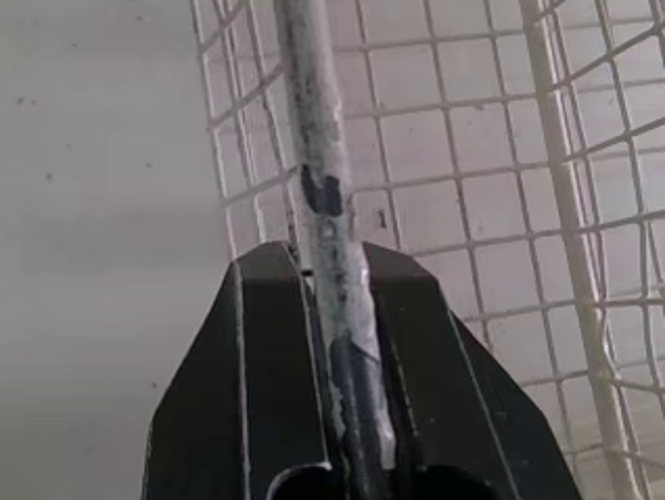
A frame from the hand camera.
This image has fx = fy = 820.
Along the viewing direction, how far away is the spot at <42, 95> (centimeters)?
15.2
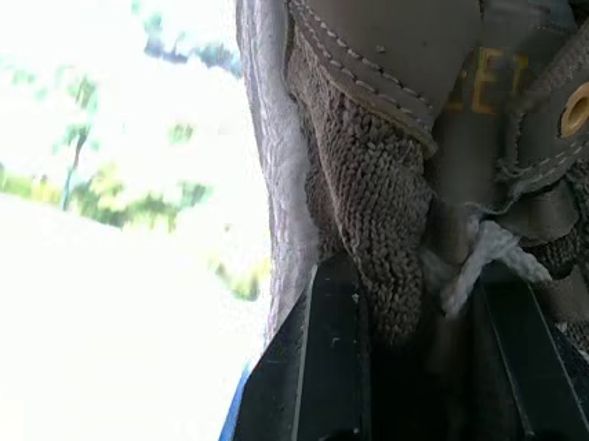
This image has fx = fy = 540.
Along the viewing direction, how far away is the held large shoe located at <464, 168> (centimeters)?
8.2
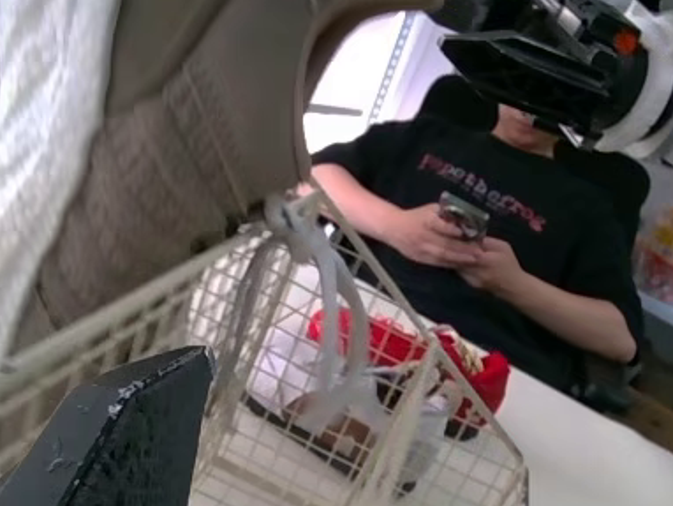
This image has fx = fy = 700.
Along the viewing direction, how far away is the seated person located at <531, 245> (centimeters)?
109.3
